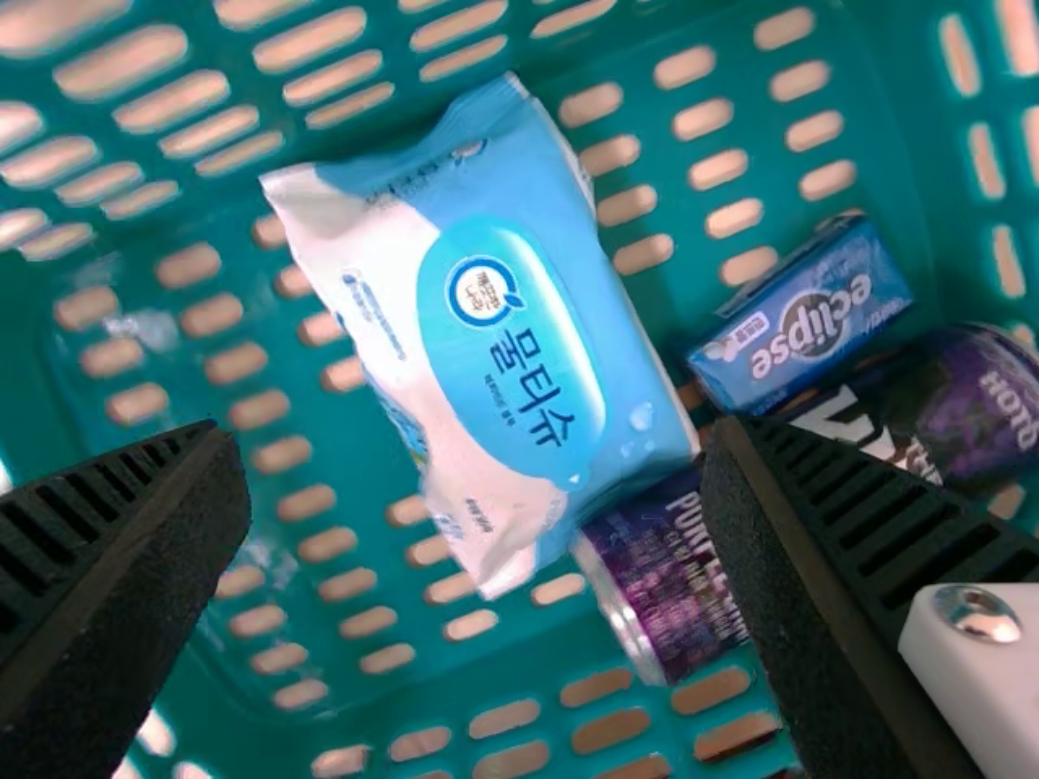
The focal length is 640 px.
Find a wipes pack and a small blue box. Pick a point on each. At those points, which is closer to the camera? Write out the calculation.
Wipes pack: pixel (520, 365), depth ≈ 18.2 cm
Small blue box: pixel (807, 317), depth ≈ 20.8 cm
Compare the depths: 18.2 < 20.8
Answer: wipes pack
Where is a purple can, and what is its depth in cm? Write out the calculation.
Location: (674, 575)
Edge pixels: (630, 500), (710, 661)
Span in pixels = √((710 - 630)² + (661 - 500)²) = 180 px
True span ≈ 5.2 cm
Distance from the camera = focal length · true span / span in pixels = 640 · 5.2 / 180 = 18.5 cm
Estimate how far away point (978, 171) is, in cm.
20.4
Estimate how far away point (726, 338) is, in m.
0.206
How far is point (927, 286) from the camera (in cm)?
22.8
